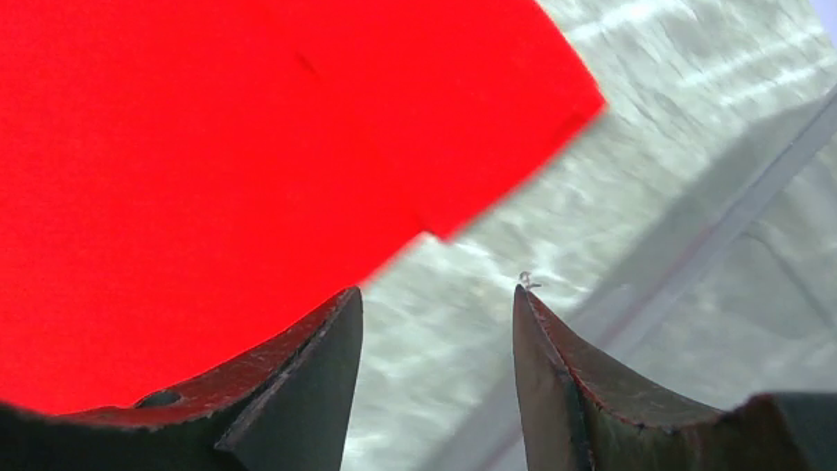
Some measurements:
[INFO] jaw tip to the red cloth at column 254, row 94 distance: 13.6 centimeters
